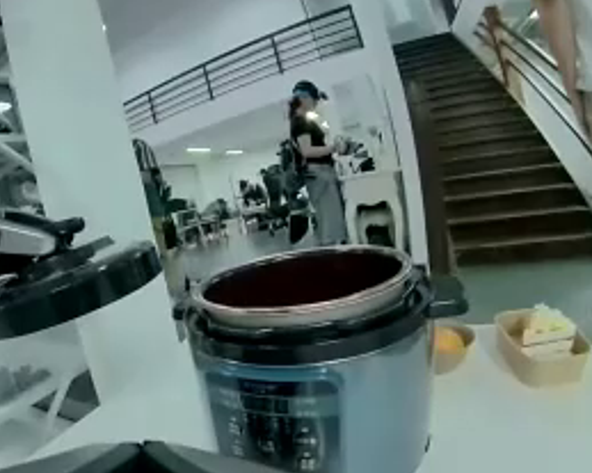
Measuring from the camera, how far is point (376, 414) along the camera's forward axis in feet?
0.871

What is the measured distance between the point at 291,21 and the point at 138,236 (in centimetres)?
647.6

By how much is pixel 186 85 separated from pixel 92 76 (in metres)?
6.318

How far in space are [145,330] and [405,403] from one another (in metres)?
0.915

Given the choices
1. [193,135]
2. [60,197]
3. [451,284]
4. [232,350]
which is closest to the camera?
[232,350]

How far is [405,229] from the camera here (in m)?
2.763

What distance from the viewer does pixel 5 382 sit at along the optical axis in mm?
733

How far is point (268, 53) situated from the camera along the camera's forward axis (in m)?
6.339

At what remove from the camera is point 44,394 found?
2.655 ft

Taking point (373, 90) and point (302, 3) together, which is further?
point (302, 3)

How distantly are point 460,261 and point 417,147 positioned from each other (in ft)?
2.739

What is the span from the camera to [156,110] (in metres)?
6.679

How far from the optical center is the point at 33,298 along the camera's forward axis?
245 mm

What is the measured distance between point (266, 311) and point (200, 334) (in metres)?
0.071

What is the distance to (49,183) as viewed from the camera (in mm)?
834

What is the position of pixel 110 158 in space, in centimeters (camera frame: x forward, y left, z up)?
(94.1, 53.8, 25.3)

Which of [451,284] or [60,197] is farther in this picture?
[60,197]

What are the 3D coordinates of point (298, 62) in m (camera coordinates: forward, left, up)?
(6.360, -0.192, 3.151)

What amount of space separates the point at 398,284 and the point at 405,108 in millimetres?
2423

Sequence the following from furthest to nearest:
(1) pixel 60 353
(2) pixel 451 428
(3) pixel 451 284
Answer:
(1) pixel 60 353, (2) pixel 451 428, (3) pixel 451 284

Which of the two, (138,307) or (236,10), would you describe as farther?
(236,10)

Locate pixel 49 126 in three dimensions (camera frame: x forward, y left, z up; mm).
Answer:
(811, 676, 348)

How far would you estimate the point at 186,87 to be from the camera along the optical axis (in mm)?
6532
